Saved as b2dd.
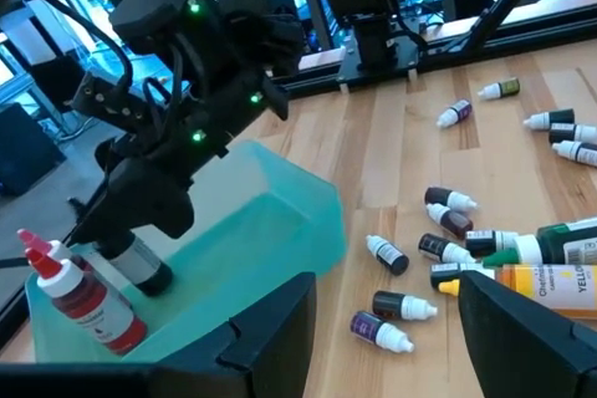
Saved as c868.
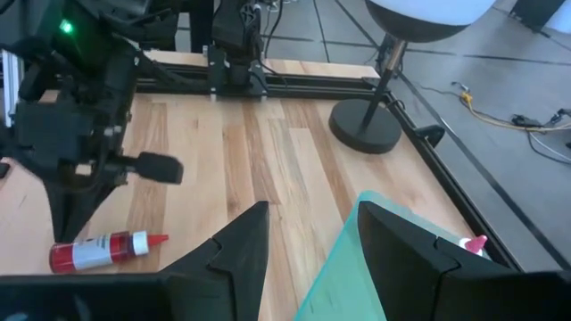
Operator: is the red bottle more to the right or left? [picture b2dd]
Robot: Left
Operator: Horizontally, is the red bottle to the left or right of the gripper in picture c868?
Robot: Left
